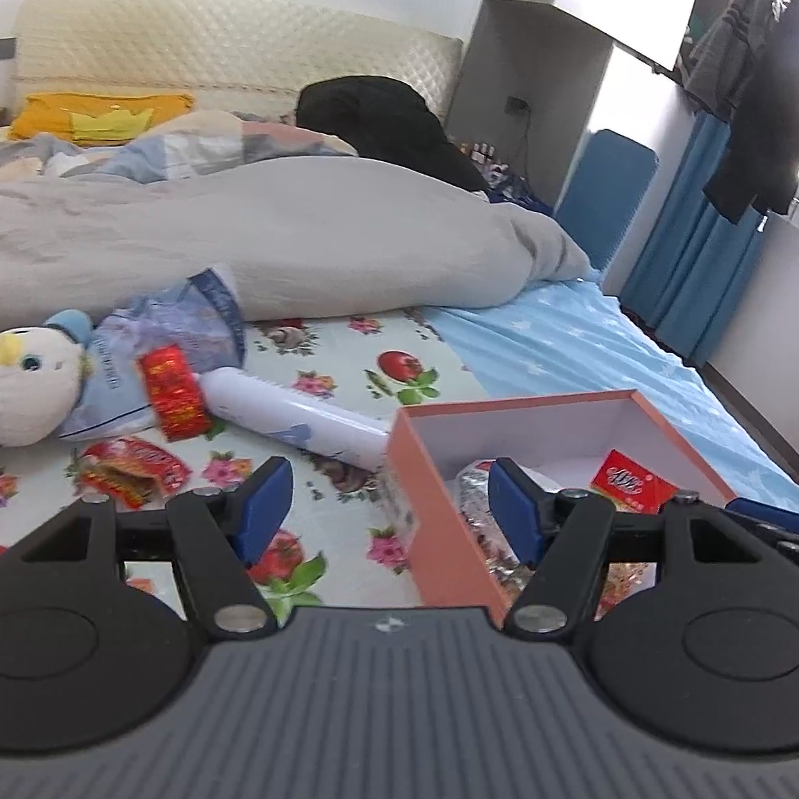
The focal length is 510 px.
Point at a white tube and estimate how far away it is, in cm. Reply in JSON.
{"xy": [297, 416], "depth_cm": 51.8}
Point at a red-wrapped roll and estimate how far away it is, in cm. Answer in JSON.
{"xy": [172, 393], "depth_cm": 51.2}
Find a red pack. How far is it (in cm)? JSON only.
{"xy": [630, 484], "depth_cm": 46.4}
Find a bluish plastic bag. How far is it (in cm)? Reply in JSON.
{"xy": [175, 332], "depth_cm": 52.7}
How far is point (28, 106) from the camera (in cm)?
125.9
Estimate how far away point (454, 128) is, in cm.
211.5
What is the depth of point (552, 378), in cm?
77.2
